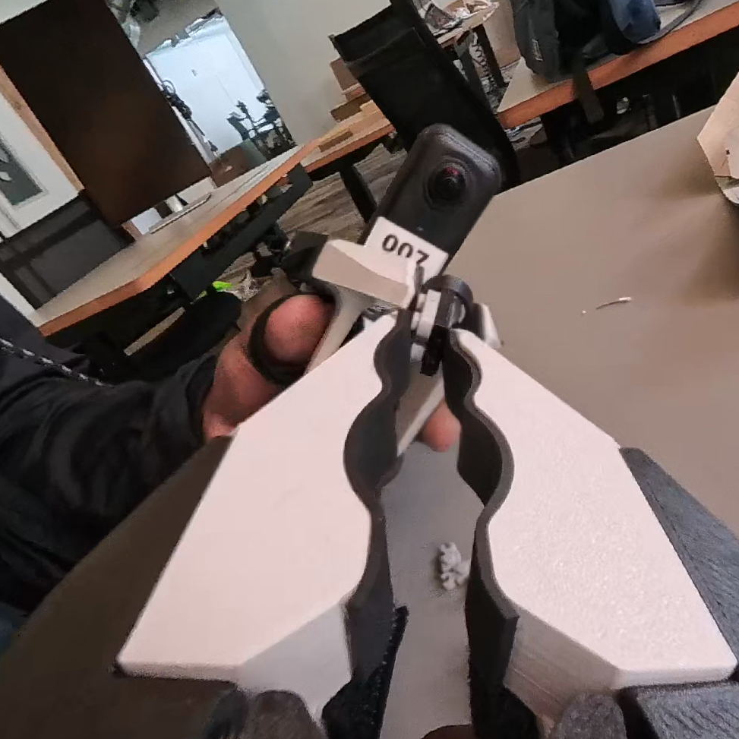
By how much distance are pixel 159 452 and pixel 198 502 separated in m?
0.241

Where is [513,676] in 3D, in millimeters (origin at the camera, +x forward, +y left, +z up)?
(71, -18, -37)

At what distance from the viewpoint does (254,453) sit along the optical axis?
0.310 ft

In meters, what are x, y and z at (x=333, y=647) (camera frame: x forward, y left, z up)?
(0.069, 0.004, -0.031)

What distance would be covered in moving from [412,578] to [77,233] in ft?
8.276

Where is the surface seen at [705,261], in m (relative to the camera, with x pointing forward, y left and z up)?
(0.331, -0.192, 0.061)

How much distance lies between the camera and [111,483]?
12.51 inches

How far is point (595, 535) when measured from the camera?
0.253 feet

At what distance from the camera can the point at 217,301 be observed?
2327 mm

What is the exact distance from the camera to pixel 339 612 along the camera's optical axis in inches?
2.75

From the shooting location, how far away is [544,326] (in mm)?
365

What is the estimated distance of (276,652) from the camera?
0.066m

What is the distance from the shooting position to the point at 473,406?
10.3 cm

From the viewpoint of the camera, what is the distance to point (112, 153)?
2.334 metres
